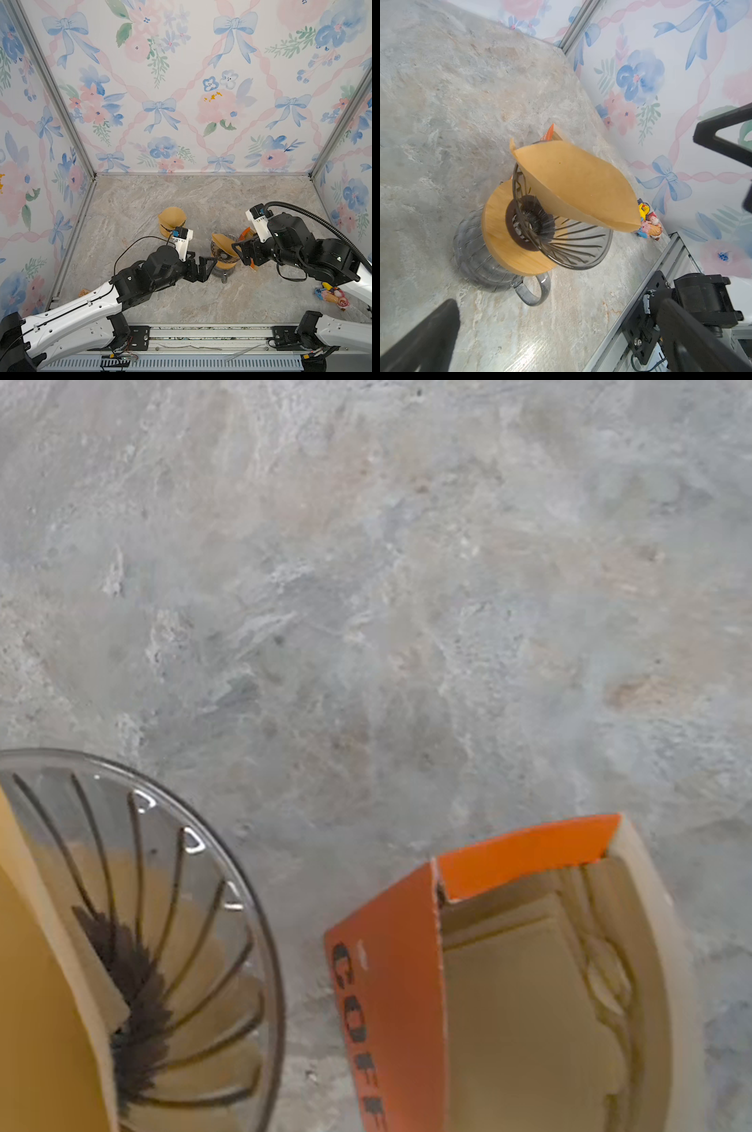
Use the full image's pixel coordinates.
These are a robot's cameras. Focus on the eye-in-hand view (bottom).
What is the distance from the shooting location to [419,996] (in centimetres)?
28.5

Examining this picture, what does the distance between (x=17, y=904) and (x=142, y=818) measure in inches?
2.23

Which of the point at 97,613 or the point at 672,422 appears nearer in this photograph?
the point at 97,613

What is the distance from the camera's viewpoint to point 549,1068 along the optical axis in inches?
12.10

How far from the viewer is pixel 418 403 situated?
474 millimetres

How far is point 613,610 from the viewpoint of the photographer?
17.71 inches

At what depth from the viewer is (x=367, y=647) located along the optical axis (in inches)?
16.78

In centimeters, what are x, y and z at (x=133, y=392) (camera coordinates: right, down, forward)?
(-11.9, -17.3, 45.5)

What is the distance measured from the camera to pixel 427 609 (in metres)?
0.437

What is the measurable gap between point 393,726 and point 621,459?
6.19 inches

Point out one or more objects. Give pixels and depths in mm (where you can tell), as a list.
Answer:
- dripper [203, 946]
- worktop [616, 448]: 479 mm

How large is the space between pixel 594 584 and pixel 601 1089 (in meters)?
0.220

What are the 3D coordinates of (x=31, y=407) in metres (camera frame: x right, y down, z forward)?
(-0.170, -0.168, 0.443)

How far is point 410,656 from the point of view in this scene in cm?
42.8

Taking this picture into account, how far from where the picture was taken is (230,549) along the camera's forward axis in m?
0.432

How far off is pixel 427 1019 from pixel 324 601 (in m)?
0.206

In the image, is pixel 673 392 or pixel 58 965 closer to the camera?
pixel 58 965

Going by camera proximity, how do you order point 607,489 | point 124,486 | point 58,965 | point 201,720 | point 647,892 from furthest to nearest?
1. point 607,489
2. point 124,486
3. point 201,720
4. point 647,892
5. point 58,965
